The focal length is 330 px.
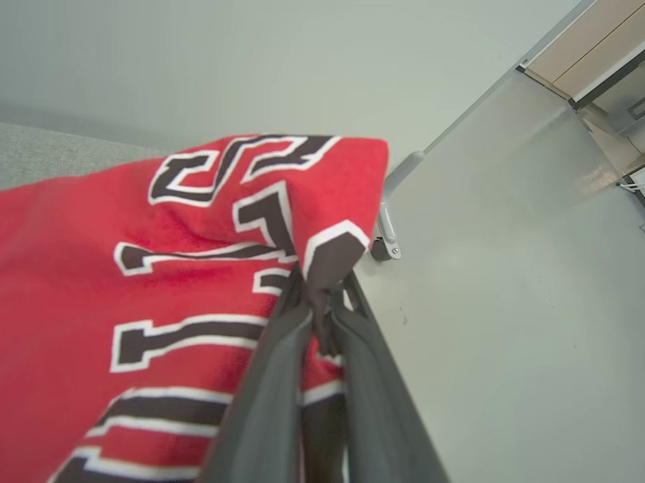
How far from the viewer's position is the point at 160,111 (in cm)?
53.4

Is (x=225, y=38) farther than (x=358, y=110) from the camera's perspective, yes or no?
No

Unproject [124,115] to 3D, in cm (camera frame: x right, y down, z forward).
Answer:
(-32.4, -20.8, 52.5)

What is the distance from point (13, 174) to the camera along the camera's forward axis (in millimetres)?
209

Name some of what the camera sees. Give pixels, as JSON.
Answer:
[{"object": "red jersey", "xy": [81, 302]}]

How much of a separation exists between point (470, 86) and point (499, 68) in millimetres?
55

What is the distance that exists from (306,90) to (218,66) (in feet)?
0.51

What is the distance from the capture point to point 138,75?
47.3 centimetres

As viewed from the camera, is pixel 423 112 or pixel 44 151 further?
pixel 423 112

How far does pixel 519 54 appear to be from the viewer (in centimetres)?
60.3

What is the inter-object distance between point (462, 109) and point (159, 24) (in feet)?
1.91

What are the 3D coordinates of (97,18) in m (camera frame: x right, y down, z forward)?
(-0.286, -0.284, 0.396)

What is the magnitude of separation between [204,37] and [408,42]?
0.32 m

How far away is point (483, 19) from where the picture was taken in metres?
0.53

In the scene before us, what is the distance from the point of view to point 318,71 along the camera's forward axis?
547 mm

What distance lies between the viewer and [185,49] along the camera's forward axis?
0.46 m

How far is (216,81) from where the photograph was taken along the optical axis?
1.691 feet

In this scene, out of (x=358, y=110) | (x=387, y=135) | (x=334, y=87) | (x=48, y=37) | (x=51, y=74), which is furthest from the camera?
(x=387, y=135)
